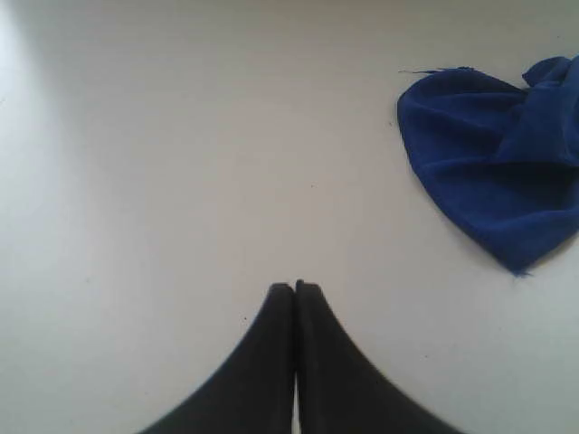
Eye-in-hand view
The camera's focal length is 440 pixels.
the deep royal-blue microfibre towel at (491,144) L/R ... right
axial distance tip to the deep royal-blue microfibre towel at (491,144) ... 248 millimeters
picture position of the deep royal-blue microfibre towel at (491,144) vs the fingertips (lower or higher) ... higher
